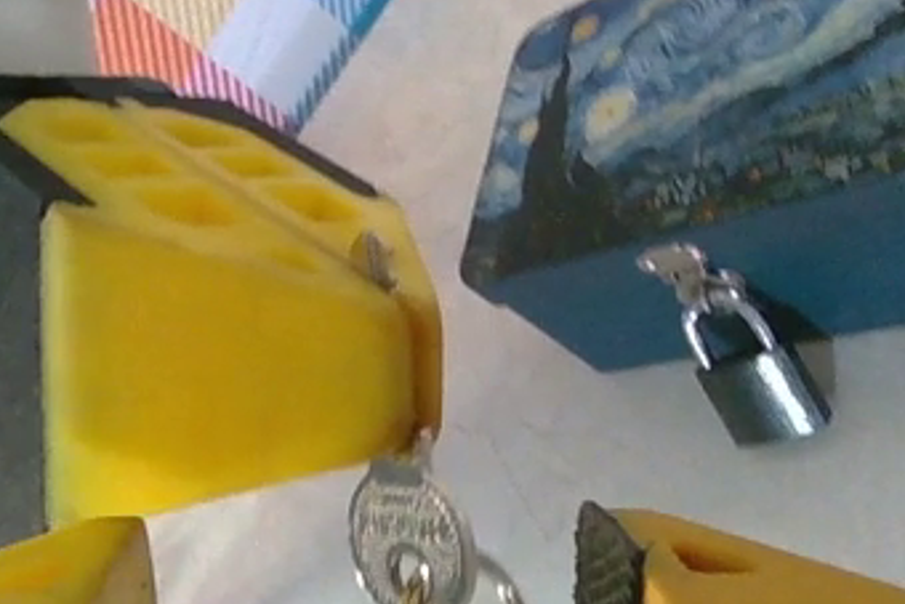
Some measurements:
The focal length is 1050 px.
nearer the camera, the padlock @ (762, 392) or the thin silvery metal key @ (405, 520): thin silvery metal key
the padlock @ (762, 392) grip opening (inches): 1.2
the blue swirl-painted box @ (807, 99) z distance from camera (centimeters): 29.9
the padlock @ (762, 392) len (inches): 2.0
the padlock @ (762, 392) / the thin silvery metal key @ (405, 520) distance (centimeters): 24.6
